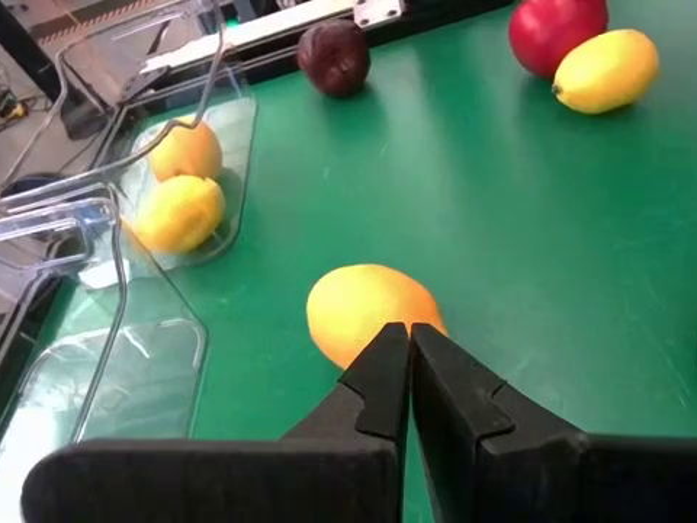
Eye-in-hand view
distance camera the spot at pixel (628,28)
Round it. 38 centimeters.
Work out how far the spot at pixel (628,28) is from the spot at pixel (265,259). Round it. 35 centimeters.
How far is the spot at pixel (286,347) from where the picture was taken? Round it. 29 centimeters.
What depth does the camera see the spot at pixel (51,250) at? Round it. 33 centimeters.
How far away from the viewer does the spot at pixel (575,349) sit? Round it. 23 centimeters.
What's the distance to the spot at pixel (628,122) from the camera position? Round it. 32 centimeters.
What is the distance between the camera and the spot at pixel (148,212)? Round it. 35 centimeters.
